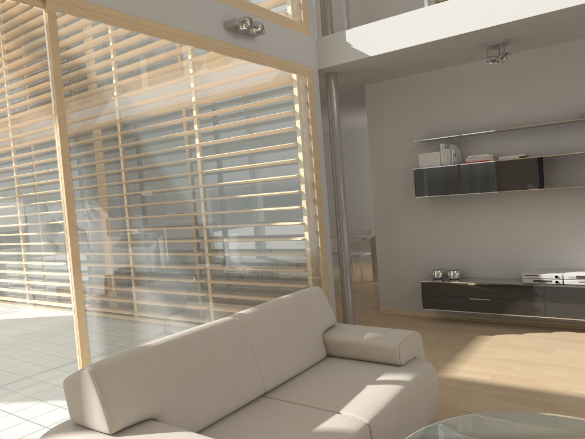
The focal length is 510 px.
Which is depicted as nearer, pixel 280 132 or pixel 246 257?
pixel 246 257

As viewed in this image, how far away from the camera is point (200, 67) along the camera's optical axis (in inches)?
146

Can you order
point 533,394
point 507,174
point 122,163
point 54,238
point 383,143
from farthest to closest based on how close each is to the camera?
1. point 383,143
2. point 507,174
3. point 533,394
4. point 122,163
5. point 54,238

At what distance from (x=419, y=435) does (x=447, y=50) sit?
3.60m

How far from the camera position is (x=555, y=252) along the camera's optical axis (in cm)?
492

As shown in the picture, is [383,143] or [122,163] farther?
[383,143]

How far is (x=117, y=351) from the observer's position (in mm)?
3057

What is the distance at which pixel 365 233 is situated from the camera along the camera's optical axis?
853 cm

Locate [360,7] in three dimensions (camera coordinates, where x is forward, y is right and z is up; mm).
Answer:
(5891, 794, 2461)

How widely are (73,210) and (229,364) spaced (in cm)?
124

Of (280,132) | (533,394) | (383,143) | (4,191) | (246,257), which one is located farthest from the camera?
(383,143)

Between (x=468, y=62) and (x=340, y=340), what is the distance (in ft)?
11.4

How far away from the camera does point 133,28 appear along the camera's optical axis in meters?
3.23

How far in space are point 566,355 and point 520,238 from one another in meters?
1.32

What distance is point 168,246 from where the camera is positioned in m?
3.41

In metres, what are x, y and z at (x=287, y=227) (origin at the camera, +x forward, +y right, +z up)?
(4.52, -0.04, -0.07)

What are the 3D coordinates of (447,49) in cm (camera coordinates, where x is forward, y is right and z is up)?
(465, 142, 156)

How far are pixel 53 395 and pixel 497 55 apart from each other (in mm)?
4780

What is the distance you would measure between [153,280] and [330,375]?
50.7 inches

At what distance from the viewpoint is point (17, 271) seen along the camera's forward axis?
2.62 m

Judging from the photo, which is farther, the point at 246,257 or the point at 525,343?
the point at 525,343

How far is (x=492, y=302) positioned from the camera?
502cm

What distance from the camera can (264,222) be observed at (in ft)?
13.9
